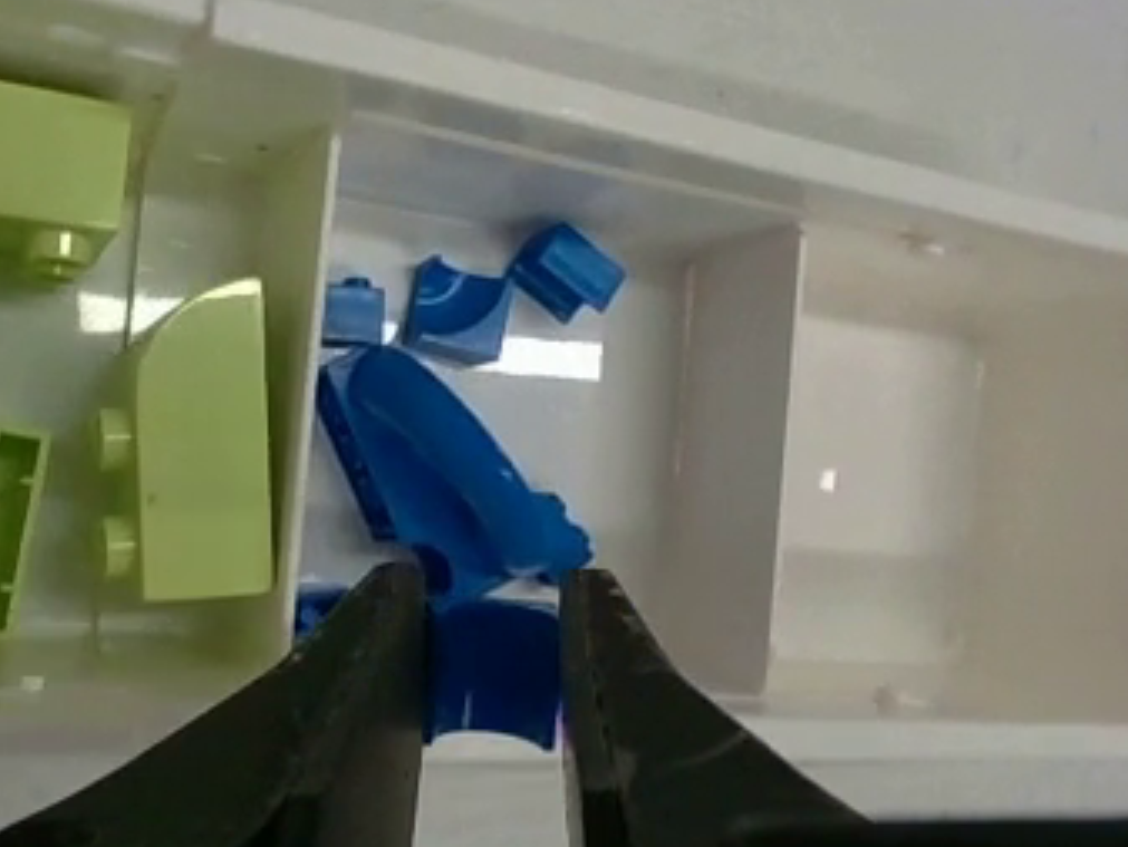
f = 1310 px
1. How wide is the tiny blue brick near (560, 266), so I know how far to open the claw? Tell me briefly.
Probably around 1.8 cm.
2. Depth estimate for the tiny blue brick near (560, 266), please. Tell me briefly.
23.6 cm or so.
